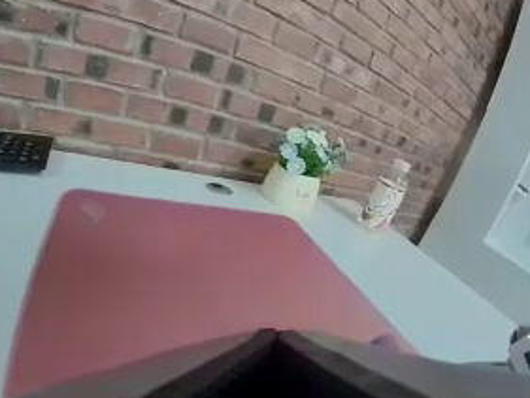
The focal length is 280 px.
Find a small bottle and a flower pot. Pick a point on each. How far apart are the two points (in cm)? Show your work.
Small bottle: at (389, 187), depth ≈ 63.2 cm
Flower pot: at (289, 191), depth ≈ 60.6 cm
Offset across the image ≈ 23.4 cm
Depth offset = 63.2 − 60.6 = 2.6 cm
Total distance = √(offset across the image² + depth offset²) = √(23.4² + 2.6²) = 23.5 cm
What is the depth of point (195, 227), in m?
0.404
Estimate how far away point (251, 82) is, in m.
0.604
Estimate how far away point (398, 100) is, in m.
0.852
